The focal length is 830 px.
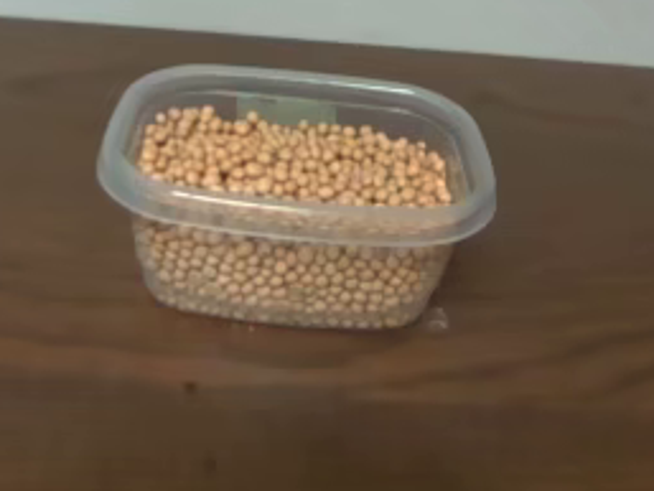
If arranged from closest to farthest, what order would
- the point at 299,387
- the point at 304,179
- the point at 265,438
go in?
the point at 265,438 < the point at 299,387 < the point at 304,179

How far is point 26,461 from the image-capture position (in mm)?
291

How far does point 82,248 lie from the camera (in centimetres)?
38.5

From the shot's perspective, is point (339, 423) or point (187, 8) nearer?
point (339, 423)

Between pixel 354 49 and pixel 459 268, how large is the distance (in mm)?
257

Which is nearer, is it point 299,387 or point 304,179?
point 299,387

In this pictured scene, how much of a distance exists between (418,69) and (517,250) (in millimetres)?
209

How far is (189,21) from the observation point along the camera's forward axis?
0.594 metres

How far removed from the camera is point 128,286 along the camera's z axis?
1.209ft

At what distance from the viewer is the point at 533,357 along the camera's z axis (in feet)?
1.174

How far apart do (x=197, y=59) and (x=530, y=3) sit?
0.813 feet

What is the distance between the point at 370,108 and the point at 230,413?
162mm

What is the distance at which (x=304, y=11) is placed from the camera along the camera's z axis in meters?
0.595

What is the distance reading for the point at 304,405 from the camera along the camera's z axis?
1.063 ft

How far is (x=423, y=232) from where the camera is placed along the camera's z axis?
1.012ft

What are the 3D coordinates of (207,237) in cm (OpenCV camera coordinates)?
(-4.6, -0.3, 31.8)

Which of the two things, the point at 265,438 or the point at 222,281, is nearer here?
the point at 265,438

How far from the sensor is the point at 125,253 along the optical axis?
38.6 cm

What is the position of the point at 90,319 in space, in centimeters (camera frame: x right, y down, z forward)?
(-10.0, 3.1, 34.9)

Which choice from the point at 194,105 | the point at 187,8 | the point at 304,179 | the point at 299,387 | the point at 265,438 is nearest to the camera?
the point at 265,438

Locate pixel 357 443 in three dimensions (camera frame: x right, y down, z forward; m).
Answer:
(0.011, 0.072, 0.312)

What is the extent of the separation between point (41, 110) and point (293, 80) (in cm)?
18.2

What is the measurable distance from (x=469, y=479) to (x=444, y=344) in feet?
0.224
